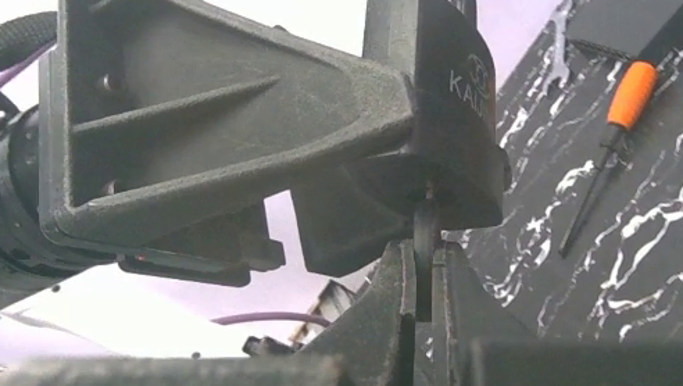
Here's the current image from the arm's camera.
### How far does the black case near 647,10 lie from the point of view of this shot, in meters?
0.518 meters

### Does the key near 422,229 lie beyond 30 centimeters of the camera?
No

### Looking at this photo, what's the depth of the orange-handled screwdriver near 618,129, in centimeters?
47.7 centimeters

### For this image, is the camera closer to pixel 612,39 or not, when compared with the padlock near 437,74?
No

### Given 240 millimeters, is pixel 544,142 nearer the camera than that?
No

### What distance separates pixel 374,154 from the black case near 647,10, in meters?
0.505 meters

